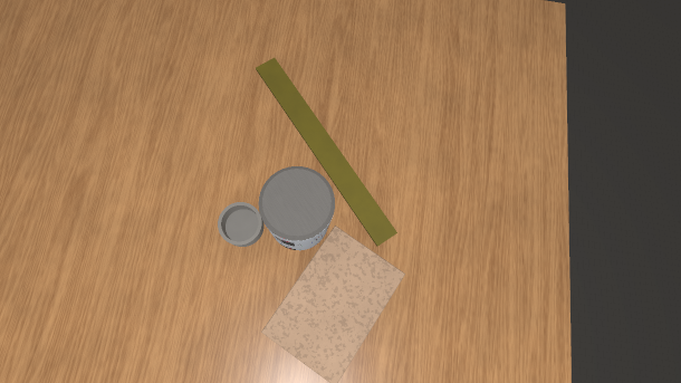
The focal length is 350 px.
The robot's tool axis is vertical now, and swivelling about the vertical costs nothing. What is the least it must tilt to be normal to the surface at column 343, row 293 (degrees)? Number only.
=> 0
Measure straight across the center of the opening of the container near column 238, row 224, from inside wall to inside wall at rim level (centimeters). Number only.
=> 4
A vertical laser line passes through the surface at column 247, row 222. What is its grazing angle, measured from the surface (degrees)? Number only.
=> 90
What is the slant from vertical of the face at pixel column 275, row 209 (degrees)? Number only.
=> 90
